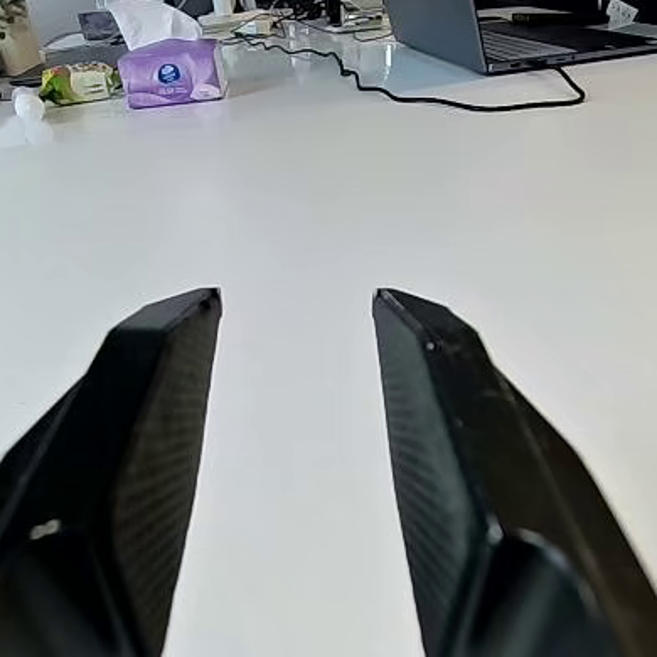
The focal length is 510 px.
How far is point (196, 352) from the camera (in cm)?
8.4
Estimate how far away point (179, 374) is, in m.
0.075
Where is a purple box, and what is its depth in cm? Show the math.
Pixel: (170, 71)
Edges: (121, 77), (222, 66)
Apparent span = √((222 − 121)² + (77 − 66)²) = 102 px
Real span ≈ 12.1 cm
Depth = focal length × real span / apparent span = 510 × 12.1 / 102 = 60.5 cm
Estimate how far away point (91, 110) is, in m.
0.654
